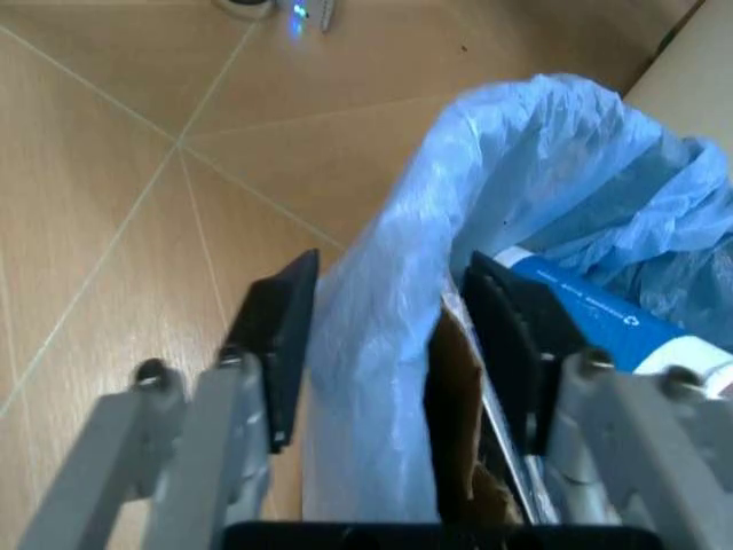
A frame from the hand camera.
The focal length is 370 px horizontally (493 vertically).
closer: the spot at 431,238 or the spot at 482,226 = spot at 431,238
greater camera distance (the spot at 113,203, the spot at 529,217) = spot at 113,203
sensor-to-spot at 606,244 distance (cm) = 18
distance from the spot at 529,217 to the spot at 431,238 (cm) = 10
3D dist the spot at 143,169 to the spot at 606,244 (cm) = 37
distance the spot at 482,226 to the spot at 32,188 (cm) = 36
